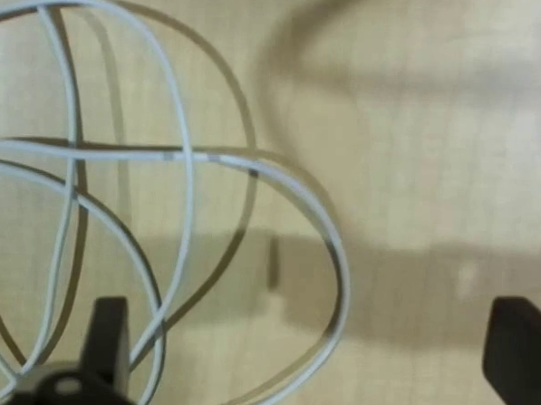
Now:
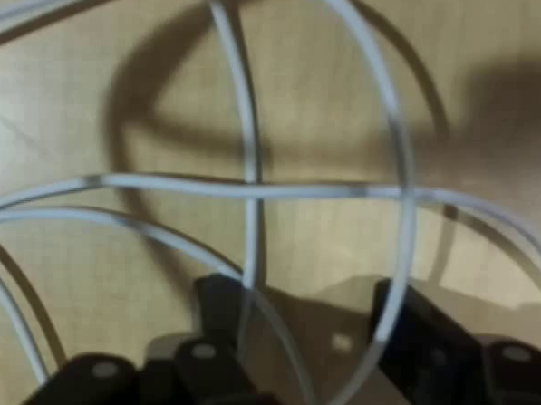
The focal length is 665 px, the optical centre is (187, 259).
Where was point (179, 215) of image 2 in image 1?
[55, 164]
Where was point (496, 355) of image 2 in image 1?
on the gripper
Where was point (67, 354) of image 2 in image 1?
out of view
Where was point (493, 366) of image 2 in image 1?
on the gripper
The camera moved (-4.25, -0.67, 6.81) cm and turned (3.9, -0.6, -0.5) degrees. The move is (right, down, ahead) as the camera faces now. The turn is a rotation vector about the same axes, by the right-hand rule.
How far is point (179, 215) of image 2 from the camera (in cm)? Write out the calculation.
Same point in image 1: (55, 164)
Lens distortion: small
Corrected for the turn = (55, 164) rotated by (-3.9, 0.6, 0.5) degrees = (64, 209)
Shift in x = 64 − 179 = -115 px
Pixels from centre = 64 − 187 = -123 px
Depth = (focal length × move right − pixels from centre × move ahead) ÷ shift = (665 × (-4.25) − (-123) × 6.81) ÷ (-115) = (-2826.25 − (-837.63)) ÷ (-115) = -1988.62 ÷ (-115) = 17.3 cm
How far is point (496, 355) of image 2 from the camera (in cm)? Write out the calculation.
Same point in image 1: it moves with the camera, so can't triangulate
Depth ≈ 12.5 cm
